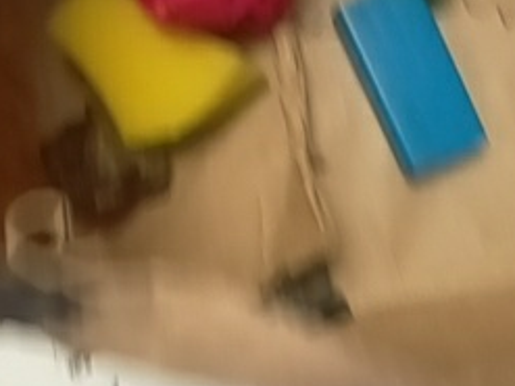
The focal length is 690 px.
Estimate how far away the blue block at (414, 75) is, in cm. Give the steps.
True size ≈ 3.1 cm
Endpoints: (369, 96), (451, 59)
Size in pixels = √((451 - 369)² + (96 - 59)²) = 90 px
Distance = focal length · true size / size in pixels = 690 · 3.1 / 90 = 23.8 cm
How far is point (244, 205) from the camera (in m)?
0.240
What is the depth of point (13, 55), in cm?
23.5
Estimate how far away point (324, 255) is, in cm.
22.5
